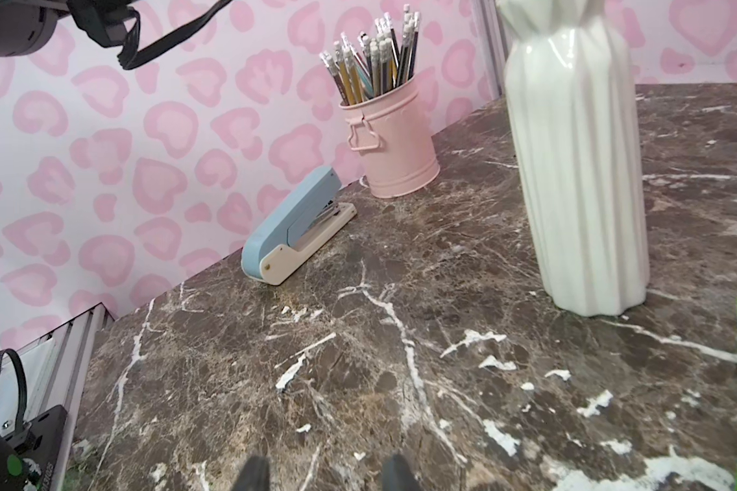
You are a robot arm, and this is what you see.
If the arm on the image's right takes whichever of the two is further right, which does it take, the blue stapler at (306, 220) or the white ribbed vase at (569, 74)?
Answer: the white ribbed vase
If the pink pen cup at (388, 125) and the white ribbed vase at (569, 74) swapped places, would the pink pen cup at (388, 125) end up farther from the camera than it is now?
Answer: no
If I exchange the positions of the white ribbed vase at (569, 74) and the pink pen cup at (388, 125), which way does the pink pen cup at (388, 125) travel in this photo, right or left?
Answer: right
